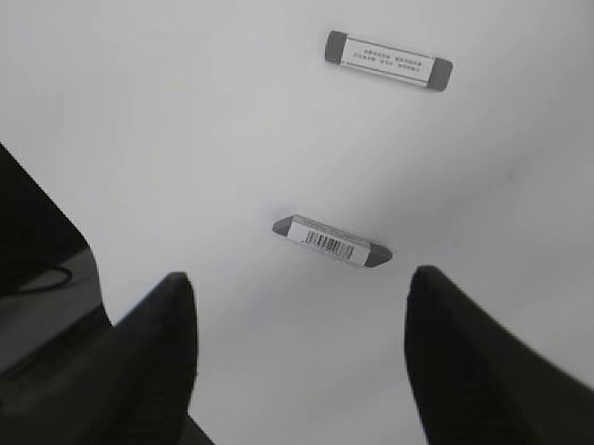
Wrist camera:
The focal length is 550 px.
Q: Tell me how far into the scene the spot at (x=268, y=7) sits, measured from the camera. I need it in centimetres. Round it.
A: 27
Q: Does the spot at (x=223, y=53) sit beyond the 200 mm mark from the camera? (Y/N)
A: Y
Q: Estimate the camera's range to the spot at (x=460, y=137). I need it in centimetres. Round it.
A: 28
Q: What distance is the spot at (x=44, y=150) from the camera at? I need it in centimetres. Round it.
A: 30
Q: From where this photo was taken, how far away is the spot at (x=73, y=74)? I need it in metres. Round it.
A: 0.29
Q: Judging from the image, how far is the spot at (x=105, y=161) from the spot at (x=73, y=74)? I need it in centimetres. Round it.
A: 5
